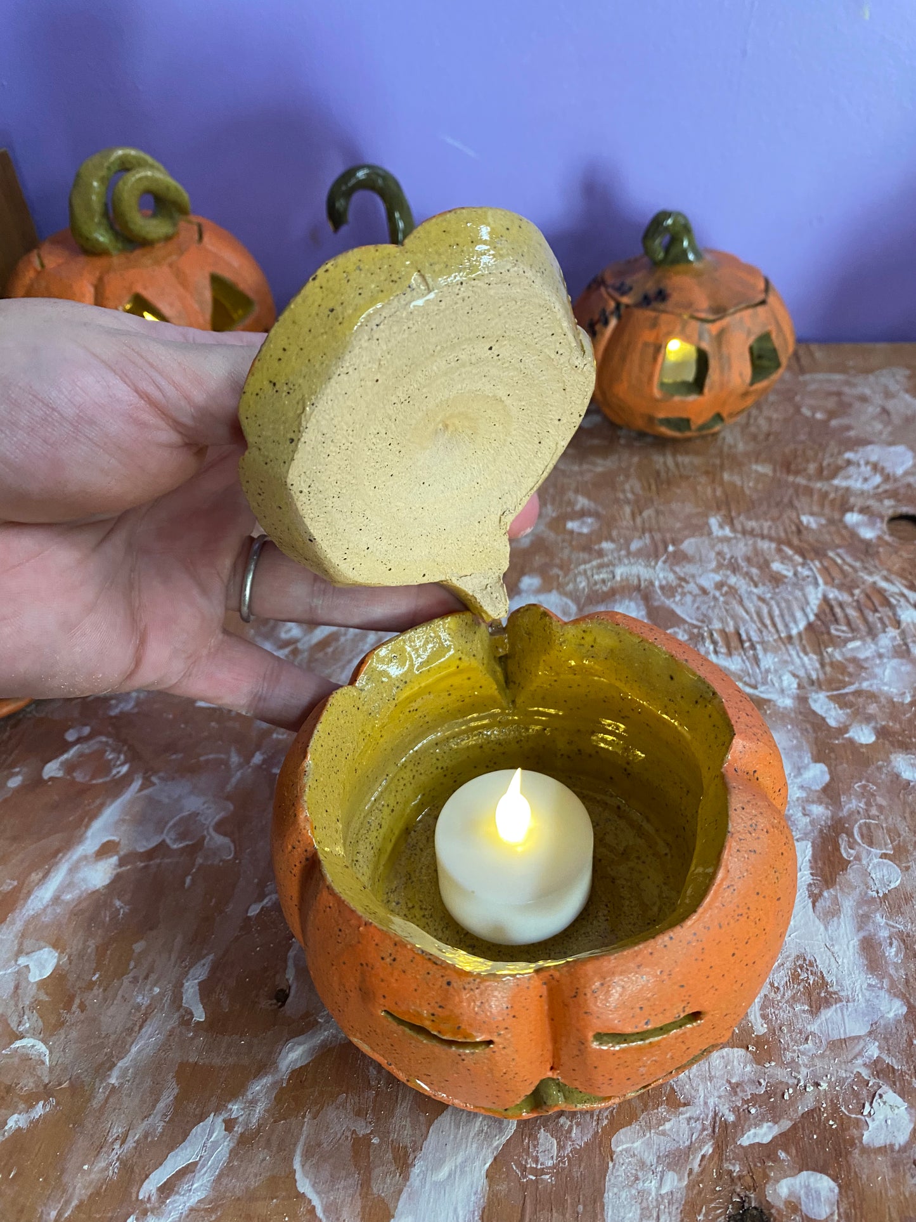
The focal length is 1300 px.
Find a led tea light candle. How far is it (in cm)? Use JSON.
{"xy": [515, 855], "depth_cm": 29.2}
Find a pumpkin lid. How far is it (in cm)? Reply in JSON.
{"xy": [416, 402], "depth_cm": 26.4}
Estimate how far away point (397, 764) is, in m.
0.322
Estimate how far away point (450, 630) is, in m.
0.314
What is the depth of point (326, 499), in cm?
26.2
